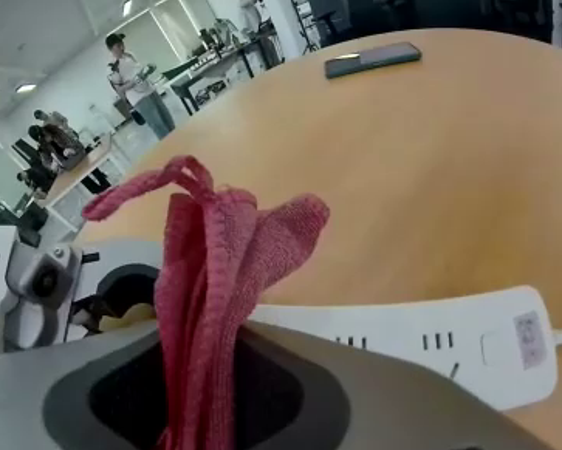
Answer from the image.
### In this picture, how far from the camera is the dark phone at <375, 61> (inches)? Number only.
13.9

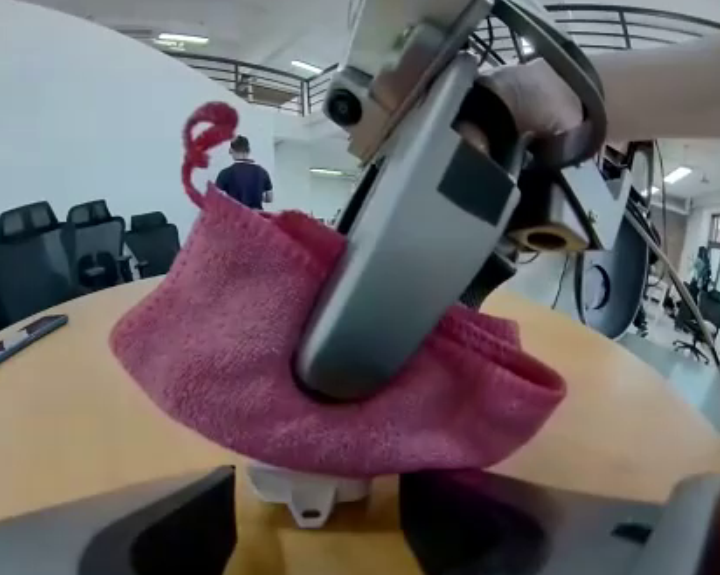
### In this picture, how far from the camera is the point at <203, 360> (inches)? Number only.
2.9

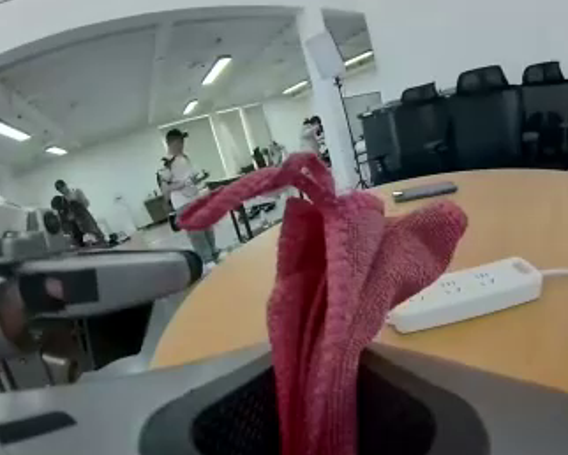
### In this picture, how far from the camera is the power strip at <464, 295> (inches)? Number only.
10.6

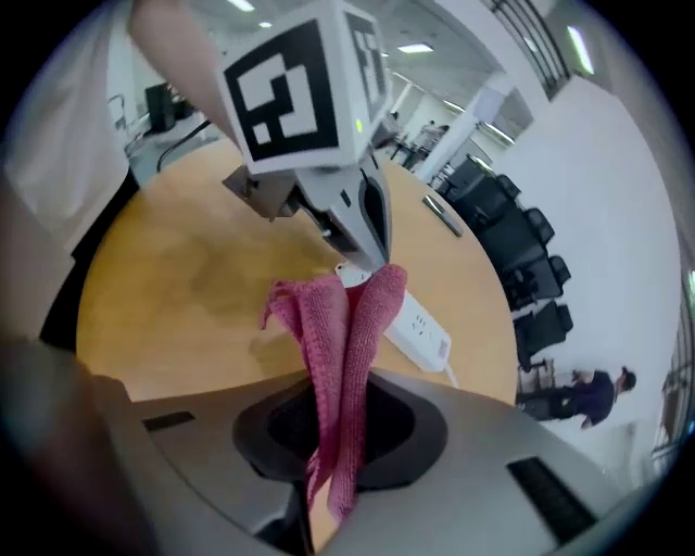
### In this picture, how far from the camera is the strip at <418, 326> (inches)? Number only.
7.5

